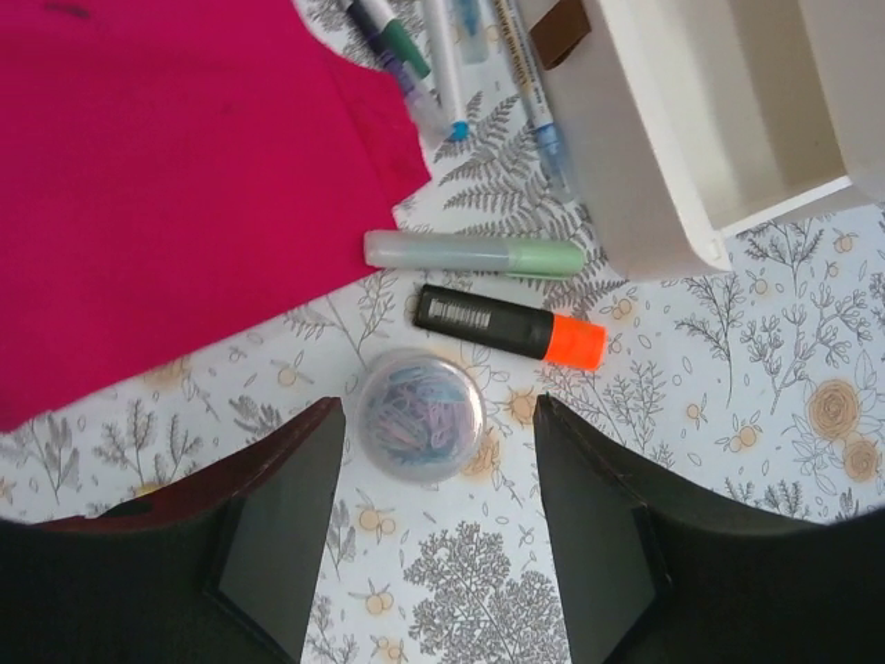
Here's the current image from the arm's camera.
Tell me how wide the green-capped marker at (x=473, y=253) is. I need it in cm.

Approx. 2.0 centimetres.

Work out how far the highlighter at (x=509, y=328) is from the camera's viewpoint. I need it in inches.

Approx. 11.5 inches.

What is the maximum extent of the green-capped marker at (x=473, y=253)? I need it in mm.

Approx. 118 millimetres.

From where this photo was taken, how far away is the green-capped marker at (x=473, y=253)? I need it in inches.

Approx. 10.9 inches.

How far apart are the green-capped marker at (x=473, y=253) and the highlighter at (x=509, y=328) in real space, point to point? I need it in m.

Approx. 0.045 metres.

